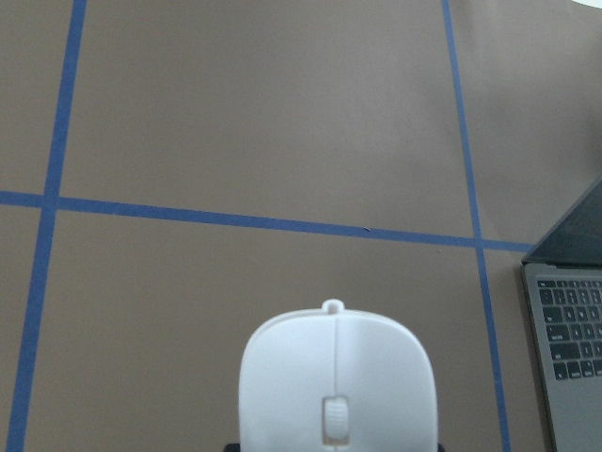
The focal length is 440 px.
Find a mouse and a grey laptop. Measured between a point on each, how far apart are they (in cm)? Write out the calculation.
Mouse: at (335, 379), depth ≈ 13.9 cm
Grey laptop: at (562, 266), depth ≈ 48.5 cm
Difference in the image plane ≈ 28.1 cm
Depth difference = 48.5 − 13.9 = 34.6 cm
Total distance = √(difference in the image plane² + depth difference²) = √(28.1² + 34.6²) = 44.6 cm
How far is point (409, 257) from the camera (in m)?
0.43
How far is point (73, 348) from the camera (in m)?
0.31
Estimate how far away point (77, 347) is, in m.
0.31
